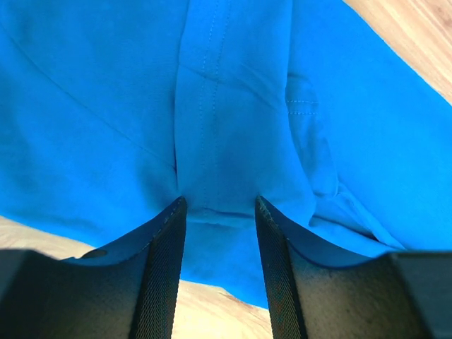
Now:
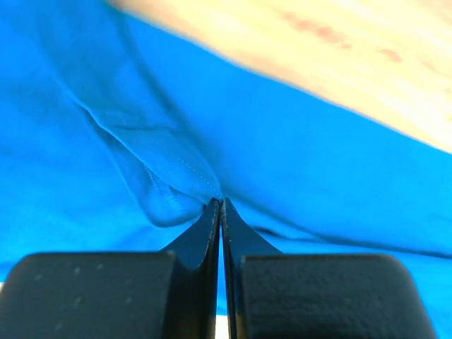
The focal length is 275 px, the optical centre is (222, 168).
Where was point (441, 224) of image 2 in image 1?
out of view
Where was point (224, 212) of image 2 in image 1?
on the gripper
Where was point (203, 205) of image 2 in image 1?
moved
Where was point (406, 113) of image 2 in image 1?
out of view
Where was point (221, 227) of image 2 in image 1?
on the gripper
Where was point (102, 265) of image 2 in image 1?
on the gripper
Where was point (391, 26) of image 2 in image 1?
out of view
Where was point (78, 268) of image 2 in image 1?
on the gripper
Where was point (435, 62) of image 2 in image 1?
out of view
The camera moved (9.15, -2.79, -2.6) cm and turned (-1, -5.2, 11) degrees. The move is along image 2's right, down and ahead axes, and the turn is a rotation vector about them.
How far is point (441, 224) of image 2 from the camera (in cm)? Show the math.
Match in image 1: out of view, so can't triangulate
Depth by eye ≈ 24.9 cm
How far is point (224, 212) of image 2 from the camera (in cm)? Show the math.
Match in image 1: it moves with the camera, so can't triangulate
Depth by eye ≈ 12.0 cm
